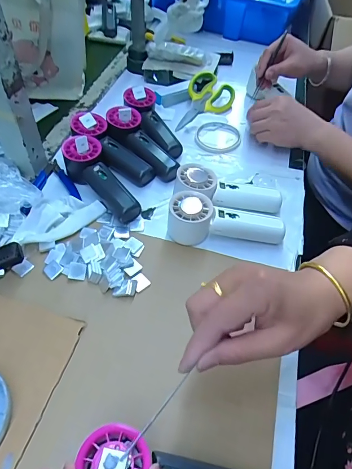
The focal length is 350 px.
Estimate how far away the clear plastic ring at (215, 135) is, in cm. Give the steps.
Opposite edges: (194, 137), (240, 137)
Real size ≈ 8.4 cm
Size in the image = 240 − 194 = 46 px
Distance = focal length × real size / size in the image = 350 × 8.4 / 46 = 63.9 cm
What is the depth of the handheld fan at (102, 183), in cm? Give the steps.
Opposite edges: (70, 136), (126, 223)
Real size ≈ 15.0 cm
Size in the image = √((126 − 70)² + (223 − 136)²) = 103 px
Distance = focal length × real size / size in the image = 350 × 15.0 / 103 = 51.0 cm
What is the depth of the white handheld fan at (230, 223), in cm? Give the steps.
Opposite edges: (167, 220), (281, 220)
Real size ≈ 15.3 cm
Size in the image = 281 − 167 = 114 px
Distance = focal length × real size / size in the image = 350 × 15.3 / 114 = 47.0 cm
